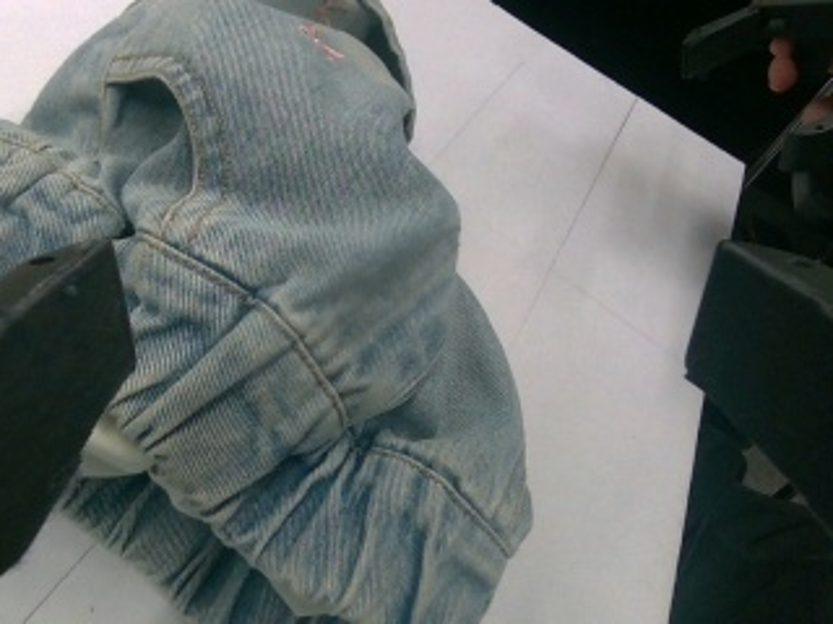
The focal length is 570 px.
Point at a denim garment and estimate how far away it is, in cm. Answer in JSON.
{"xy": [316, 409], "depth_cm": 14.8}
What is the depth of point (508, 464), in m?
0.183
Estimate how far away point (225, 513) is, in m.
0.141
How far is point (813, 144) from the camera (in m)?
0.256
